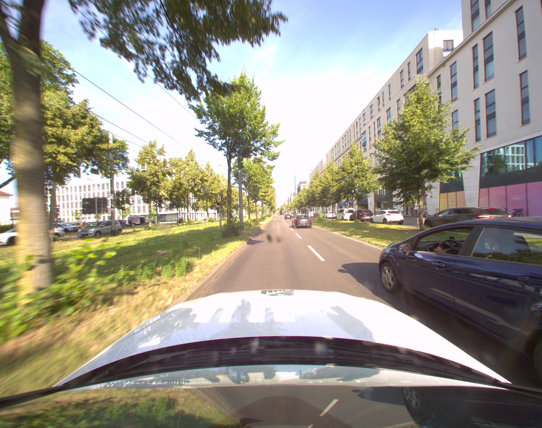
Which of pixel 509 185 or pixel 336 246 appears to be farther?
pixel 509 185

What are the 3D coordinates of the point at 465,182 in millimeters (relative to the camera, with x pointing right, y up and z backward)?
(22014, 3398, -23453)

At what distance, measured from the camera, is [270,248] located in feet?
30.2

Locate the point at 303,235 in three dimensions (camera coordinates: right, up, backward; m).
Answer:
(2.01, -1.58, -14.06)

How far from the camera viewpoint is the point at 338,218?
115 ft

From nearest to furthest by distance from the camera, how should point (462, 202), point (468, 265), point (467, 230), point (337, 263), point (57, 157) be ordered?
point (468, 265) → point (467, 230) → point (337, 263) → point (57, 157) → point (462, 202)

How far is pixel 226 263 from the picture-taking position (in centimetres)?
598

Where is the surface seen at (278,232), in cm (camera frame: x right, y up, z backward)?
(29, -165, -1722)

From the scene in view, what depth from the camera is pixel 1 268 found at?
20.6 ft

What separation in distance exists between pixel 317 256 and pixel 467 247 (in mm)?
4671

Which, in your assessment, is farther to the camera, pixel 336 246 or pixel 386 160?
pixel 386 160

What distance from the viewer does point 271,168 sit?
13355mm

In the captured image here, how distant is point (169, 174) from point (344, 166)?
19184 millimetres

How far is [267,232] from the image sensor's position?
55.8ft

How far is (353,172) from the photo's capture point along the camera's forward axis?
22.1 metres

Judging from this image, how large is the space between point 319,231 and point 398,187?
6526 millimetres

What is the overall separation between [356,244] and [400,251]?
20.7ft

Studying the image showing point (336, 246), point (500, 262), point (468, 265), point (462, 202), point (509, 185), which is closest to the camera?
point (500, 262)

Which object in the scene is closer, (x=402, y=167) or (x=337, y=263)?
(x=337, y=263)

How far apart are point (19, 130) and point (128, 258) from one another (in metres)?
6.11

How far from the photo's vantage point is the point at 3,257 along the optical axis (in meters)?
8.90

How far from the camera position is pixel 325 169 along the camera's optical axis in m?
32.1

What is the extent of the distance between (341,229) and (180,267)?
1542 cm
